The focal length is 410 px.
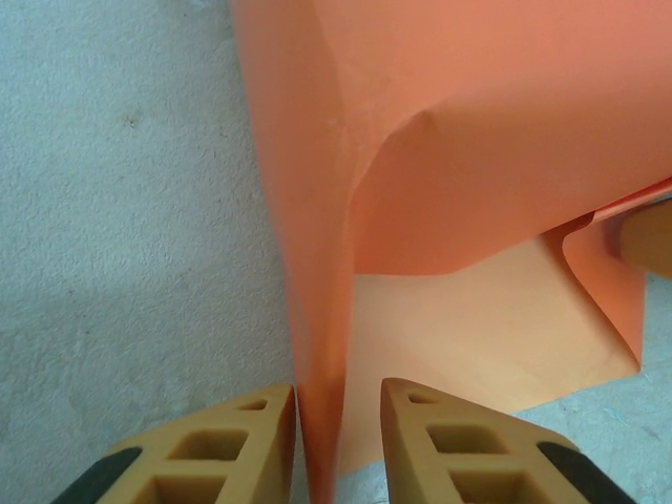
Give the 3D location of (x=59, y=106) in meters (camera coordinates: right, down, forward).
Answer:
(-0.074, -0.039, 0.110)

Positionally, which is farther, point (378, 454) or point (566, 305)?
point (566, 305)

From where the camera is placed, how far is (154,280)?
107mm

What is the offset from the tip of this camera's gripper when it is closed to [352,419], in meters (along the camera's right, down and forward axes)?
(0.005, 0.012, 0.017)

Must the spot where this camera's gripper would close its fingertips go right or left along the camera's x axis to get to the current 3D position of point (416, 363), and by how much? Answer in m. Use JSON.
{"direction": "right", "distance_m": 0.024}

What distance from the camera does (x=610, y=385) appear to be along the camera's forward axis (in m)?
0.134

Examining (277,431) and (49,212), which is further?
(49,212)

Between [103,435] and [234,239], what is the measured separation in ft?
0.188

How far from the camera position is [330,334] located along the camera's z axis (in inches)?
2.94

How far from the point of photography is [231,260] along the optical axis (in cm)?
11.3

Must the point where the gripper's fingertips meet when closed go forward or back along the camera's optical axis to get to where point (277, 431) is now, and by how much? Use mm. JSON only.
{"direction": "back", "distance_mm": 21}

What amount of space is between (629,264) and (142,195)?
152 millimetres

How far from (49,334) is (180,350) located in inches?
1.21

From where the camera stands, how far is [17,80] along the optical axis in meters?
0.108

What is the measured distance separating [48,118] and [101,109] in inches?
0.51

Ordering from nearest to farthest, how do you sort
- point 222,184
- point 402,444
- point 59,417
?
1. point 402,444
2. point 59,417
3. point 222,184

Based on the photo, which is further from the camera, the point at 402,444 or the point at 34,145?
the point at 34,145

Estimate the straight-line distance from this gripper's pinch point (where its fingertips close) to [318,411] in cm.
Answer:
1.1

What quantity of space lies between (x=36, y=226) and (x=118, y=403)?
49mm

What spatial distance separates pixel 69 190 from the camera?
0.348ft

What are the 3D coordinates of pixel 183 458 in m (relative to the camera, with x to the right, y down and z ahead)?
(-0.025, 0.035, 0.068)

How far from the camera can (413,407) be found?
0.251ft

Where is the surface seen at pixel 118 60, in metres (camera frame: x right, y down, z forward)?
(-0.061, -0.054, 0.116)

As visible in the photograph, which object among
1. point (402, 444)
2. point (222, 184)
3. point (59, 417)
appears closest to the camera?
point (402, 444)

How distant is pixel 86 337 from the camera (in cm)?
10.0

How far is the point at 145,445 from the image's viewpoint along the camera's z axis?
0.066 metres

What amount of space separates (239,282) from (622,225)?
0.122m
